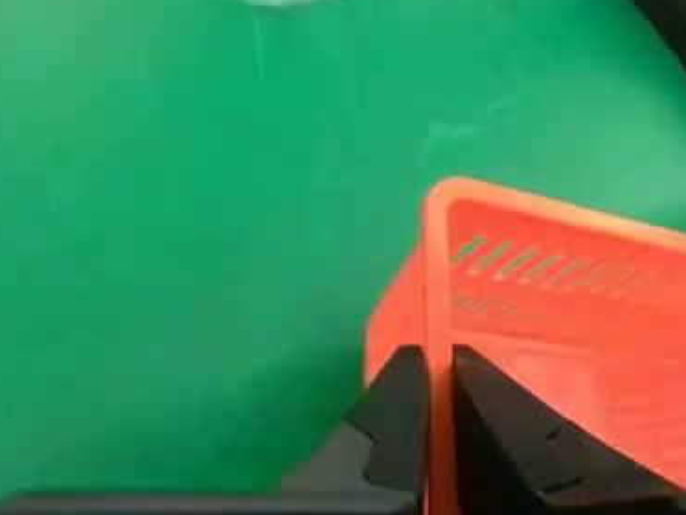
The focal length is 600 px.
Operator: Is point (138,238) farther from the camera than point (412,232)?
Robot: No
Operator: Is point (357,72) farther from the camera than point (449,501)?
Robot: Yes
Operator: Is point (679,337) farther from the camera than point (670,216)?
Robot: No
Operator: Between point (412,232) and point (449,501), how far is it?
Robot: ~111 mm
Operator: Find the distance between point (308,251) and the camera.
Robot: ~173 mm
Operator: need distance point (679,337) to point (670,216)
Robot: ~75 mm
